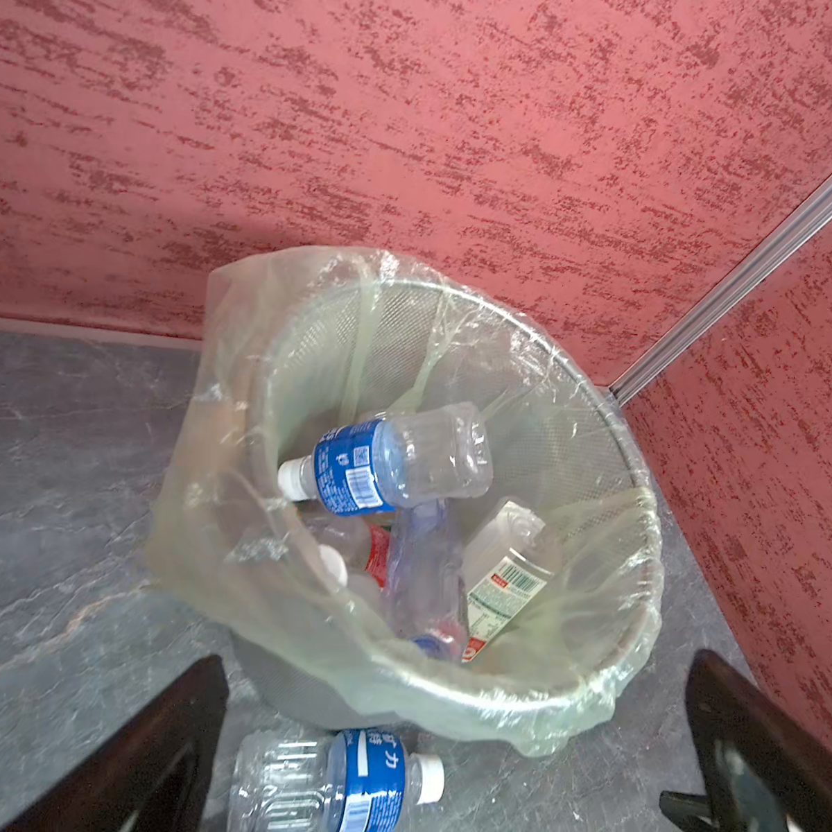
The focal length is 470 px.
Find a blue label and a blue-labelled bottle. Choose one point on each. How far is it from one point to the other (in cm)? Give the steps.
Blue label: pixel (375, 755), depth ≈ 35.6 cm
Blue-labelled bottle: pixel (389, 463), depth ≈ 29.8 cm
Gap in the image plane ≈ 21.5 cm
Depth gap = 35.6 - 29.8 = 5.8 cm
Straight-line distance = √(gap in the image plane² + depth gap²) = √(21.5² + 5.8²) = 22.3 cm
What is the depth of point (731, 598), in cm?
77.5
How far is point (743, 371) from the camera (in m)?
0.78
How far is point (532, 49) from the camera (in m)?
0.41
